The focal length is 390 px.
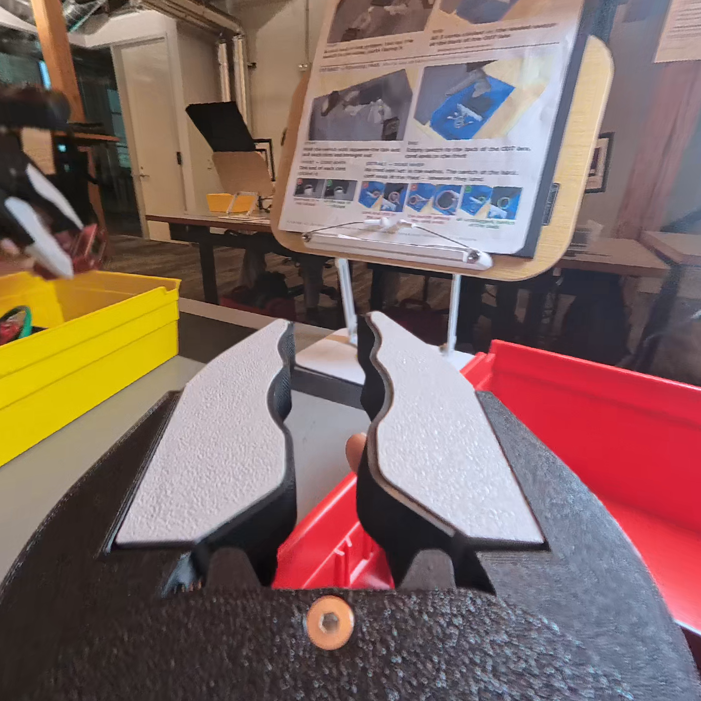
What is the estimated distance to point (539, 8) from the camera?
0.387m

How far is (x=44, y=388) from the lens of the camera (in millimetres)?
329

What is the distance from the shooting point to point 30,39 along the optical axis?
4486mm

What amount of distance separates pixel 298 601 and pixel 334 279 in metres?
3.564

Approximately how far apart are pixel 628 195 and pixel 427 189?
232.2cm

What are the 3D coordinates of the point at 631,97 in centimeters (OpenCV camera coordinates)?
(203.8, -185.7, 297.4)

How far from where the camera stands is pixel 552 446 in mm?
333

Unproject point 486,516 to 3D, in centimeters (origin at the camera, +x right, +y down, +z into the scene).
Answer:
(2.3, 2.8, 6.8)

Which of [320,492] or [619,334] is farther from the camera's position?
[619,334]

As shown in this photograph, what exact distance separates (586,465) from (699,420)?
0.079m

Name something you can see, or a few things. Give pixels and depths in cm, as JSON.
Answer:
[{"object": "red bin", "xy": [651, 432], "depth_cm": 29.6}]

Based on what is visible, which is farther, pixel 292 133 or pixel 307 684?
pixel 292 133

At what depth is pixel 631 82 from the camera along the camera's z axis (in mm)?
2984

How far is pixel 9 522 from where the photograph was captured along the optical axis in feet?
0.856

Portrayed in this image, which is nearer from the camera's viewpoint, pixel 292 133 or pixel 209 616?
pixel 209 616

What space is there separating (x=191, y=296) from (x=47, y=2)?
2997 millimetres

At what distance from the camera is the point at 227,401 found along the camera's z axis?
0.294 ft

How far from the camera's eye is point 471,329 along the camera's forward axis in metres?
2.373
